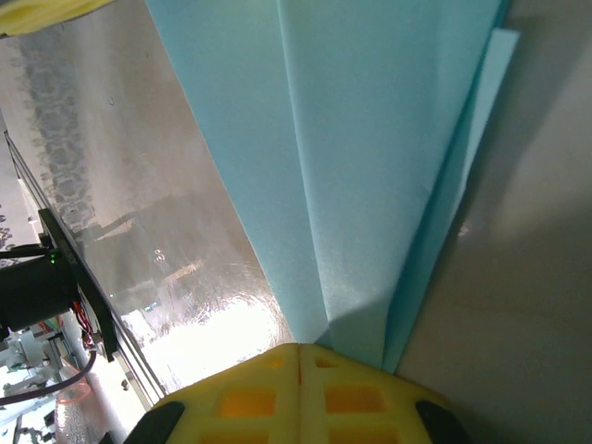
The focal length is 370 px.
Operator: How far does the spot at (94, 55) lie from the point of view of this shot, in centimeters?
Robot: 15.0 cm
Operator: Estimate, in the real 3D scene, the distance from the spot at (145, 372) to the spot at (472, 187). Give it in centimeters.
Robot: 27.9 cm
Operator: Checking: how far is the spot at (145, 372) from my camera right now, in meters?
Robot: 0.266 m
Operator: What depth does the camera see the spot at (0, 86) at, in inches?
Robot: 16.1 in
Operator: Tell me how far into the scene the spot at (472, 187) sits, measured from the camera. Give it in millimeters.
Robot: 51 mm
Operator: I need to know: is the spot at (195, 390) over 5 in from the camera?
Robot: No
